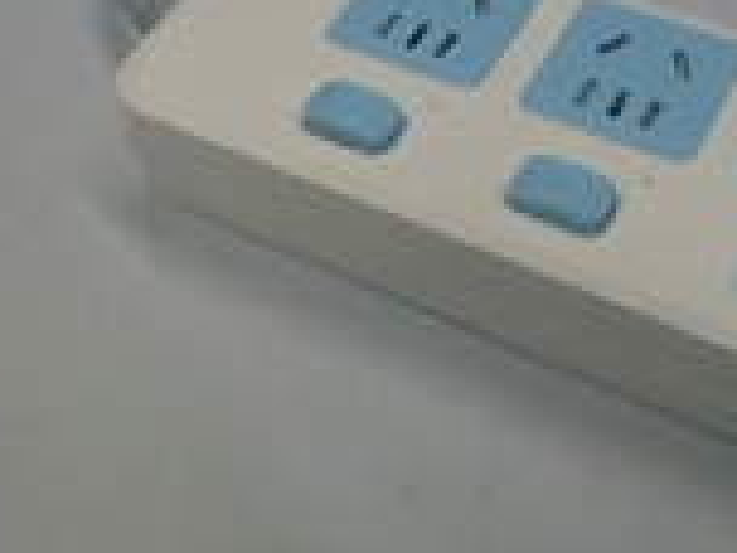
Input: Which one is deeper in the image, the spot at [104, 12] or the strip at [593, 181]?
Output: the spot at [104, 12]
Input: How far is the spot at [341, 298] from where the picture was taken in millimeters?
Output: 210 millimeters
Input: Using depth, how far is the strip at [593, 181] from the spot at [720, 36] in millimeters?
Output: 46 millimeters
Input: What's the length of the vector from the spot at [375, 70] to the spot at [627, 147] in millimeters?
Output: 50 millimeters
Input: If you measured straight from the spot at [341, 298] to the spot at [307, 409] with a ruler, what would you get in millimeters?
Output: 26 millimeters
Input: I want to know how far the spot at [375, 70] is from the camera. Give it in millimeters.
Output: 206 millimeters
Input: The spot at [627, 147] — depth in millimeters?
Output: 189 millimeters
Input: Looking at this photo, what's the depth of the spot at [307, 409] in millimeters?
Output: 195 millimeters
